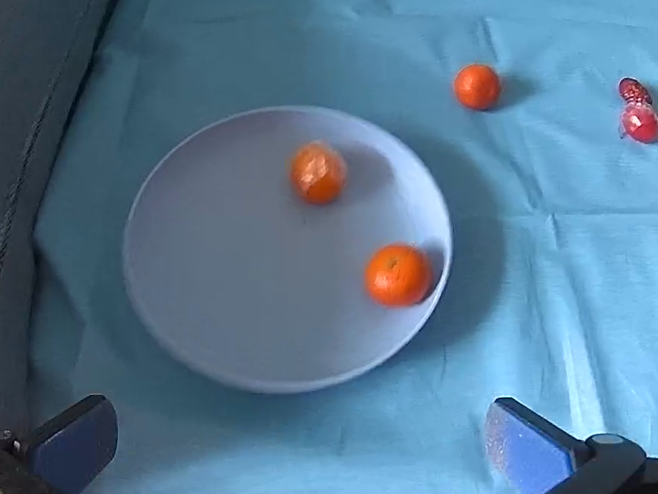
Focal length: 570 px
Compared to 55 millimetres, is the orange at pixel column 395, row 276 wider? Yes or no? no
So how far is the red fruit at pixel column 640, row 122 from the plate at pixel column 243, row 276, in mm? 330
